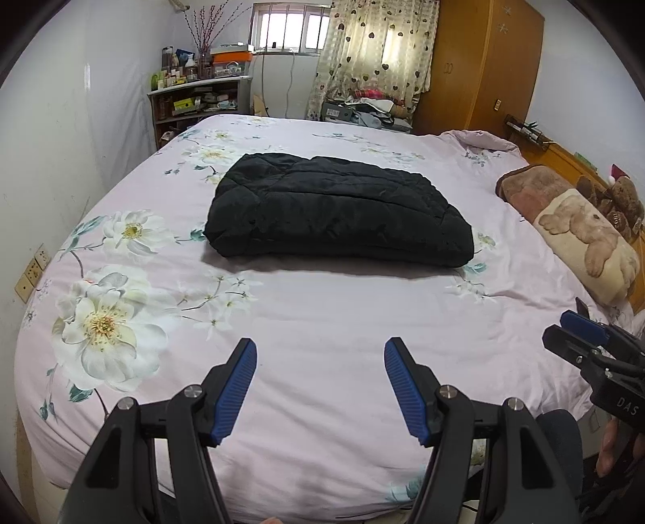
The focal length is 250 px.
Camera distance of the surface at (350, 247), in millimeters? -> About 366 mm.
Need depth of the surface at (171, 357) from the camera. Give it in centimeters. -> 24.2 cm or so.
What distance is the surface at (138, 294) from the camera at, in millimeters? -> Close to 281 mm.
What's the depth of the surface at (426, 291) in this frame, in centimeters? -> 38.5 cm from the camera.
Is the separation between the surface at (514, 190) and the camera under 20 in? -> No.
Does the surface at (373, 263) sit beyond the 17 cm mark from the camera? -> Yes.
